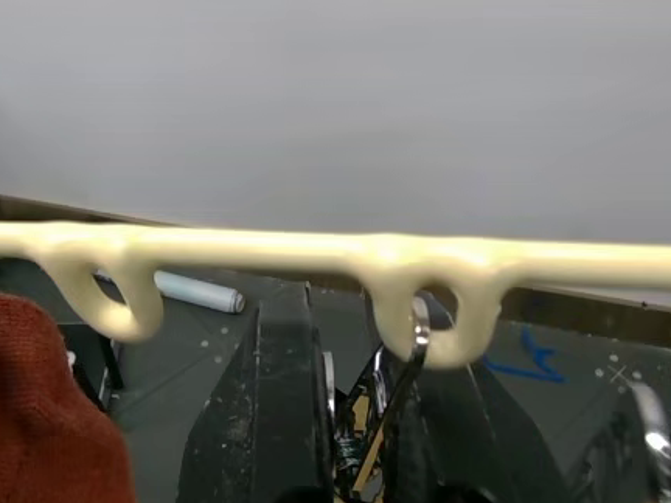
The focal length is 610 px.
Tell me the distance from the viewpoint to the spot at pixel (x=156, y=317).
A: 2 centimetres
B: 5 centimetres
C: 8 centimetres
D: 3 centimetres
C
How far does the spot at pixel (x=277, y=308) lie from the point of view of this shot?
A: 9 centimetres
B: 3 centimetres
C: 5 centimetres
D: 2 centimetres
A
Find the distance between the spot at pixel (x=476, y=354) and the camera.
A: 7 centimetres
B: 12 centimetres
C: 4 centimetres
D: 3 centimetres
A
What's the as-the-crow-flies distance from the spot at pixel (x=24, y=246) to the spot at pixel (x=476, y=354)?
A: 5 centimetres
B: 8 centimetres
A
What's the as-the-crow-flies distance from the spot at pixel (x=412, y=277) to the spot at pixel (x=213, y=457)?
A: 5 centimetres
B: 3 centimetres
B
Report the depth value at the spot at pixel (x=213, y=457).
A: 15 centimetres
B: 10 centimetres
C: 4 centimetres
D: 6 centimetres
D
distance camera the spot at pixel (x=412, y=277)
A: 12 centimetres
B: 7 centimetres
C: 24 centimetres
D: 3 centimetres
B
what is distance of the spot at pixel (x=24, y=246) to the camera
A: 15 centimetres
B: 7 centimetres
B
